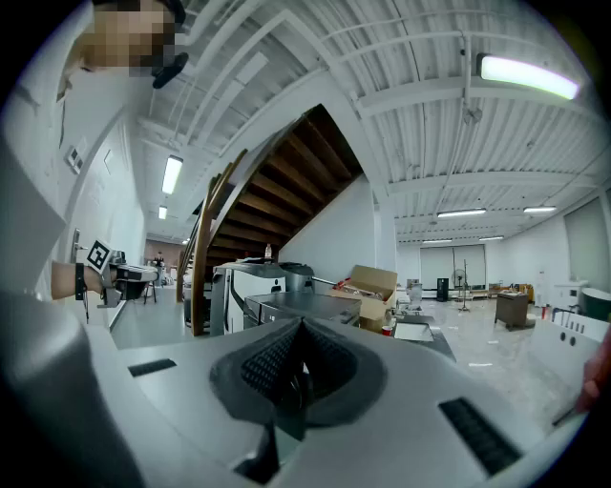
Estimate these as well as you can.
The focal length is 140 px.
Operator: Looking at this photo, what's the depth of the washer at x=297, y=307? Tell me briefly.
Robot: Depth: 2.4 ft.
Operator: the depth at the spot at pixel x=277, y=244? Answer in a sentence.
Robot: The spot at pixel x=277, y=244 sits about 8.2 ft away.
Operator: Order the spot at pixel x=347, y=168 and the spot at pixel x=340, y=292 by distance to the camera: which is closest? Tell me briefly.
Robot: The spot at pixel x=340, y=292, I think.
Operator: Give me the depth of the spot at pixel x=294, y=260. Answer in a sentence.
Robot: I'd say 7.9 ft.
Operator: I want to know how far the spot at pixel x=357, y=241 is from the camera. Answer in a sentence.
Robot: The spot at pixel x=357, y=241 sits about 6.3 ft away.
Operator: how far the spot at pixel x=347, y=168 from the washer at x=297, y=307
Tell me briefly.
Robot: About 6.5 ft.
Operator: Depth check: is the spot at pixel x=410, y=150 in front of the spot at pixel x=243, y=129 from the camera's point of view? True or false?
Robot: False
